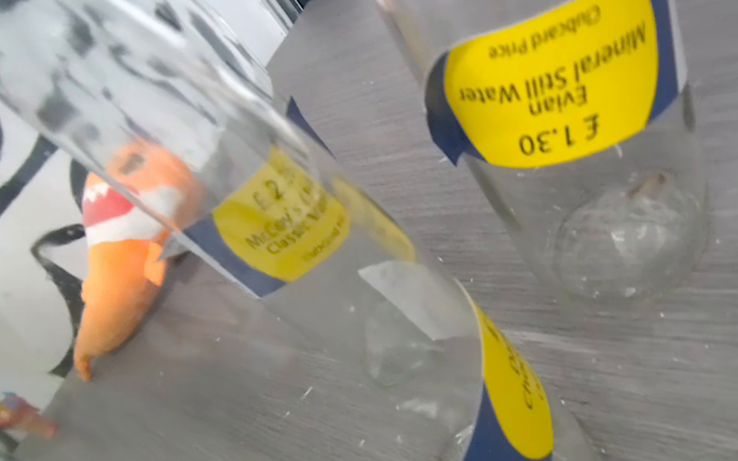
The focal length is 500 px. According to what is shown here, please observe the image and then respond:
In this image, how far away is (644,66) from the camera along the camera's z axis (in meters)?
0.119

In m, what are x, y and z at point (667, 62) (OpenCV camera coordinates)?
(0.074, -0.038, 0.124)

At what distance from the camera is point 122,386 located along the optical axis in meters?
0.064

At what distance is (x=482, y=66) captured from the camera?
0.398 ft

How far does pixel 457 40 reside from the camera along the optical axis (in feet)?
0.396

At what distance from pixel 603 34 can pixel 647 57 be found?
1.5 centimetres

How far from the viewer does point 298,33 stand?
762 mm

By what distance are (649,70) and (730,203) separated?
3.96 inches

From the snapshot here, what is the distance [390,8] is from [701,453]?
15.2 cm

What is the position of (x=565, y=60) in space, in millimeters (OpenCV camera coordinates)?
(45, -35, 116)

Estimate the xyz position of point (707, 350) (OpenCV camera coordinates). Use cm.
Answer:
(11.7, 3.8, 15.6)

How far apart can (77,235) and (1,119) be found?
0.013 m

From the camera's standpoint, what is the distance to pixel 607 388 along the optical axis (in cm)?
17.0

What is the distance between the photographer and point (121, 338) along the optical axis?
0.063 m

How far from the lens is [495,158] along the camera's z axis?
0.455 feet

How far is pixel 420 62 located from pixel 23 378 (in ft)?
0.348

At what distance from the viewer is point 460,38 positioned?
4.71 inches
